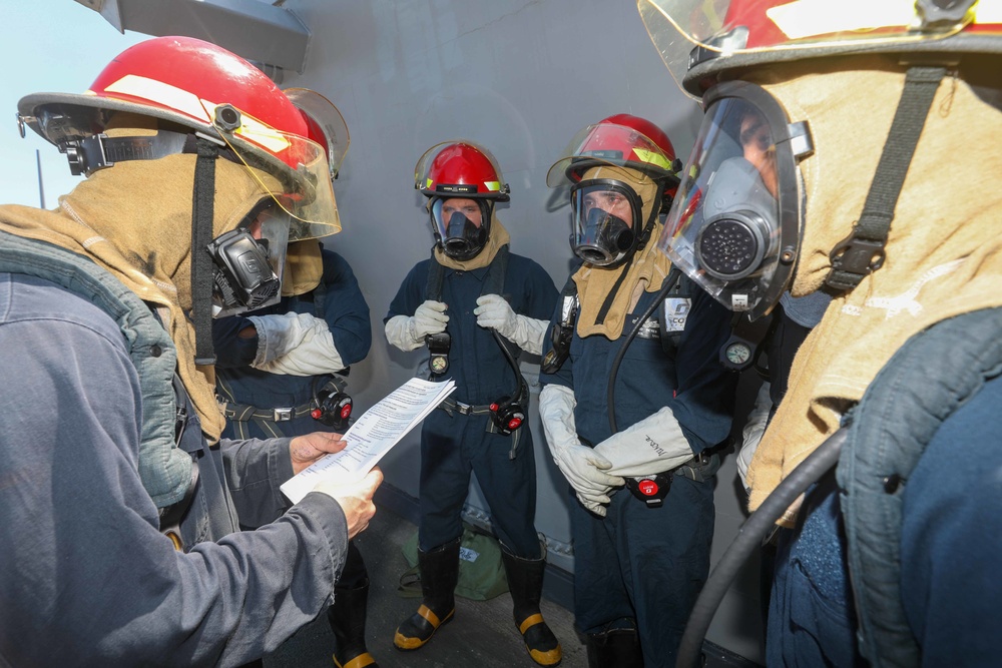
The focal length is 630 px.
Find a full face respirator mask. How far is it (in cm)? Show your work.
Pixel: (740, 199)
Opposite edges: (730, 309), (748, 83)
Size in pixels = sqrt((748 - 730)^2 + (309 - 83)^2) = 227 px
Physical size: about 22.5 cm
Depth = focal length * physical size / size in pixels = 630 * 22.5 / 227 = 62.4 cm
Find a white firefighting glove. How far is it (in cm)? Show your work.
Pixel: (573, 450)
Opposite edges: (544, 386), (604, 516)
Size in pixels = sqrt((604 - 544)^2 + (516 - 386)^2) = 143 px
Physical size: about 27.7 cm
Depth = focal length * physical size / size in pixels = 630 * 27.7 / 143 = 122.0 cm
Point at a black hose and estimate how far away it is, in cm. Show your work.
Pixel: (627, 343)
Opposite edges: (609, 427), (671, 268)
Size in pixels = sqrt((671 - 609)^2 + (427 - 268)^2) = 171 px
Physical size: about 31.6 cm
Depth = focal length * physical size / size in pixels = 630 * 31.6 / 171 = 116.4 cm
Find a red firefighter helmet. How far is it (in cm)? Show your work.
Pixel: (201, 109)
Opposite edges: (24, 97), (325, 157)
Size in pixels = sqrt((325 - 24)^2 + (157 - 97)^2) = 307 px
Physical size: about 39.6 cm
Depth = focal length * physical size / size in pixels = 630 * 39.6 / 307 = 81.3 cm
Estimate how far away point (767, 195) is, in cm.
60.8
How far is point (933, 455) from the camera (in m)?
0.45
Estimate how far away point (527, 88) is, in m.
1.56
